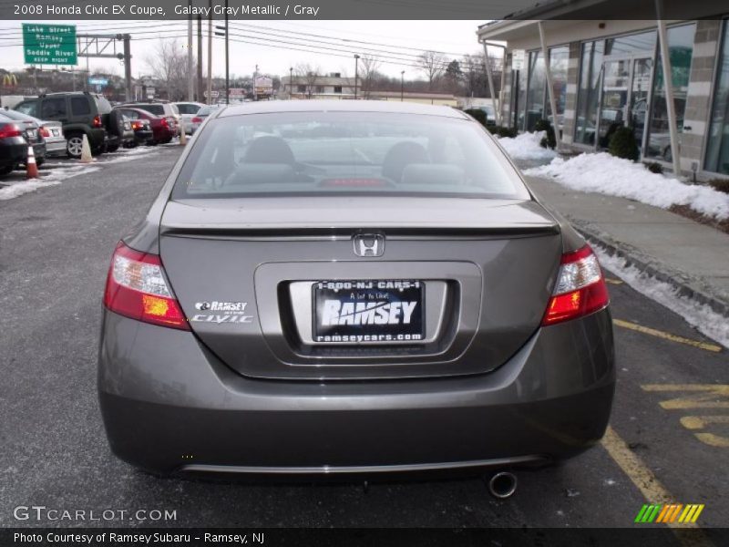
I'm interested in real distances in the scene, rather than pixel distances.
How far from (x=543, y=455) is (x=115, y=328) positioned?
5.09 feet

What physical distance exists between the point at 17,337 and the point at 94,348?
25.7 inches

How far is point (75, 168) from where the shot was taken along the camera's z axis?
58.4ft

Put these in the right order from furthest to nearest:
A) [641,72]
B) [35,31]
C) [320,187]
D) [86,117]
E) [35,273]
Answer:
[35,31], [86,117], [641,72], [35,273], [320,187]

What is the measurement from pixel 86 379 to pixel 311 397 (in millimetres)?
2395

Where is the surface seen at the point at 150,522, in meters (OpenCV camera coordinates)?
(-0.84, 0.98, 2.75)

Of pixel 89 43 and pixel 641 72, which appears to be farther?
pixel 89 43

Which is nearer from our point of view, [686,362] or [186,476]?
[186,476]

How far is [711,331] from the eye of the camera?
17.2 ft

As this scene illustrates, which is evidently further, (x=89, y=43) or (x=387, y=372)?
(x=89, y=43)

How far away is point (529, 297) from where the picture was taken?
240cm

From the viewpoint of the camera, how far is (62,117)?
20844 mm

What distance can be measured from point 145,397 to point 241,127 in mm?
1652

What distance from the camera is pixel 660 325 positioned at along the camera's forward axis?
213 inches

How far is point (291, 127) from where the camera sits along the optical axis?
11.6 feet

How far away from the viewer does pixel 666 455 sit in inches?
132

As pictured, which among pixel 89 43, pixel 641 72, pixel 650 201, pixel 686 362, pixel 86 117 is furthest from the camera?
pixel 89 43

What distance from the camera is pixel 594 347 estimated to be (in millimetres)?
2496

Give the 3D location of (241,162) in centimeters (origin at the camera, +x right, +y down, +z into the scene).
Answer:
(-57, -51, 325)

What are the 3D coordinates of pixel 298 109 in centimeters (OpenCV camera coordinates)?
(-35, -86, 371)

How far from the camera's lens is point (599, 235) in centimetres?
823

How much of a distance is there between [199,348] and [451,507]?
1.28 meters

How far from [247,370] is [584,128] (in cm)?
1860
